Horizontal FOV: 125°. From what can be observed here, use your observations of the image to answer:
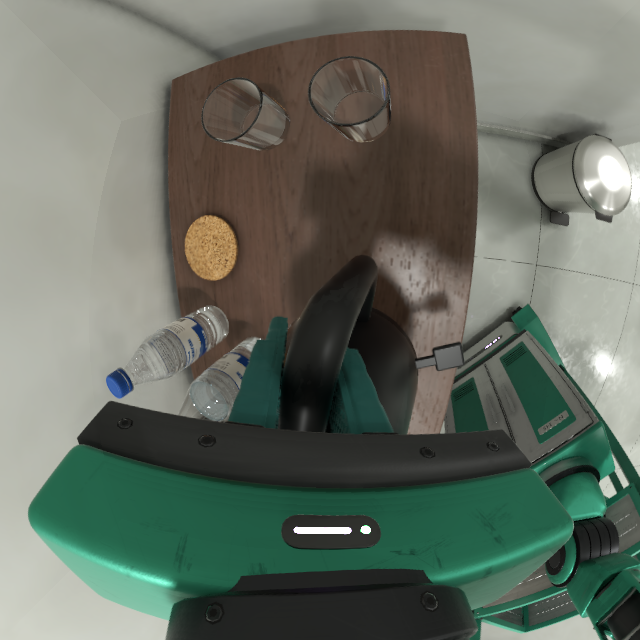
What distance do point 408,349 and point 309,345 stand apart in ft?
0.574

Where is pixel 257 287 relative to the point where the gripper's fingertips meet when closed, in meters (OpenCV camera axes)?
(-0.080, -0.058, 0.213)

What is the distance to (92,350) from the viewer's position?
0.320 metres

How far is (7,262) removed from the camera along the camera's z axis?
0.609 ft

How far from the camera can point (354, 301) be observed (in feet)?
0.439

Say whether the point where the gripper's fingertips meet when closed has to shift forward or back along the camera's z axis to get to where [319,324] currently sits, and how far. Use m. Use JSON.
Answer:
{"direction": "back", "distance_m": 0.090}

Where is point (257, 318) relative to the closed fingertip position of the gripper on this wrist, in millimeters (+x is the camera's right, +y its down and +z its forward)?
(-84, -13, 231)

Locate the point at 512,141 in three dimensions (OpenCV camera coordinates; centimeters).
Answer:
(75.0, -69.5, 82.3)

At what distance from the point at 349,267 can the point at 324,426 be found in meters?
0.090

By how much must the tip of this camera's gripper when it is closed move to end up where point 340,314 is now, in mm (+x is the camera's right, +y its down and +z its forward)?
(20, -13, -86)

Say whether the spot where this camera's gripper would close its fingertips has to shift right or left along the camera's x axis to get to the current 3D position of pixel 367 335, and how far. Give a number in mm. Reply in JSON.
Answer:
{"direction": "right", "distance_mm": 50}

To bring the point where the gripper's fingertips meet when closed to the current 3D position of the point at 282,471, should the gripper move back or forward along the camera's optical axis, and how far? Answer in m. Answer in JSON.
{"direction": "back", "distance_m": 0.147}

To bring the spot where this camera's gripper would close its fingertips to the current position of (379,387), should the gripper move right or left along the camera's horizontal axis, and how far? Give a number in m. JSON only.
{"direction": "right", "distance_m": 0.052}

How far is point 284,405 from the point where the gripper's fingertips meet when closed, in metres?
0.088

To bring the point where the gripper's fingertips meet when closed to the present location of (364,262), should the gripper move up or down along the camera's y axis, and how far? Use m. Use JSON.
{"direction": "up", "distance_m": 0.048}

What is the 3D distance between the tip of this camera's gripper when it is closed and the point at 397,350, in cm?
8.8

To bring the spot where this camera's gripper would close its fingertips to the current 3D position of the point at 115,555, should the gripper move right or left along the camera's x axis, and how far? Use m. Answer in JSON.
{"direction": "left", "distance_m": 0.024}

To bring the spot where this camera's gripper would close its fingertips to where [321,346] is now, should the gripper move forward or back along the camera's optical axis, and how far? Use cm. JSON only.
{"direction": "back", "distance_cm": 9.3}

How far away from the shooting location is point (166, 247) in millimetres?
446

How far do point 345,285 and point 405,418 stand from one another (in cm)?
12.5
